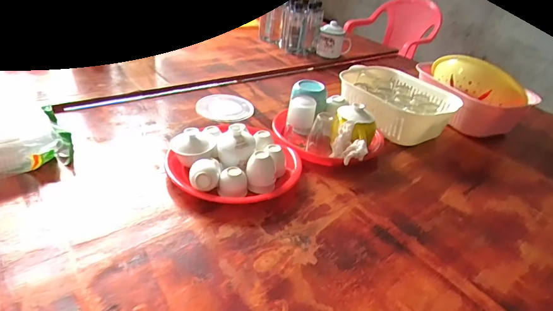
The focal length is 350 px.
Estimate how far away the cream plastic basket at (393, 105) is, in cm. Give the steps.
Edge pixels: (338, 75), (448, 123)
Physical size ≈ 30.2 cm
Apparent size = sqrt((448 - 338)^2 + (123 - 75)^2) = 120 px
Depth = focal length * physical size / apparent size = 350 * 30.2 / 120 = 88.1 cm
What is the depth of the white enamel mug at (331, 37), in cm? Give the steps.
Edge pixels: (333, 20), (333, 58)
Physical size ≈ 13.7 cm
Apparent size = 58 - 20 = 38 px
Depth = focal length * physical size / apparent size = 350 * 13.7 / 38 = 126.2 cm
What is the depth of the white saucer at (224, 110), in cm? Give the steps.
Edge pixels: (195, 108), (254, 108)
Physical size ≈ 14.8 cm
Apparent size = 254 - 195 = 59 px
Depth = focal length * physical size / apparent size = 350 * 14.8 / 59 = 87.8 cm
